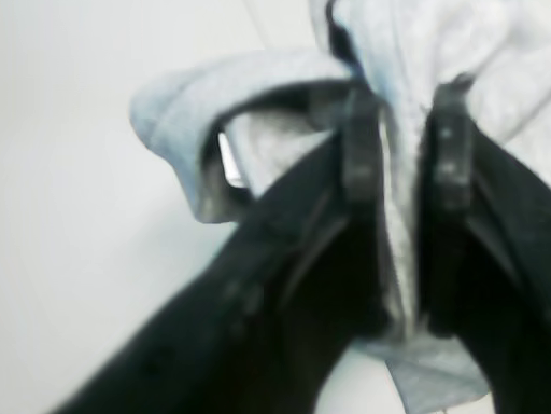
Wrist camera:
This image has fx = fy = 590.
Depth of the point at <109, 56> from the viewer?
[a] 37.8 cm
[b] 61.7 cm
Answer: a
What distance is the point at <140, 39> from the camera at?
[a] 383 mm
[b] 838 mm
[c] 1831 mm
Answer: a
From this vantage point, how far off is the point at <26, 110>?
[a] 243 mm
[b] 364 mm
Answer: b
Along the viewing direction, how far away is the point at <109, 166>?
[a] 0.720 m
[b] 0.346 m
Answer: b
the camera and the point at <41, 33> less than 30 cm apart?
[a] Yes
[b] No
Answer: b
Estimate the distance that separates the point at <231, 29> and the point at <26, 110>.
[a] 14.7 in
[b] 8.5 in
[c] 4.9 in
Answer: c
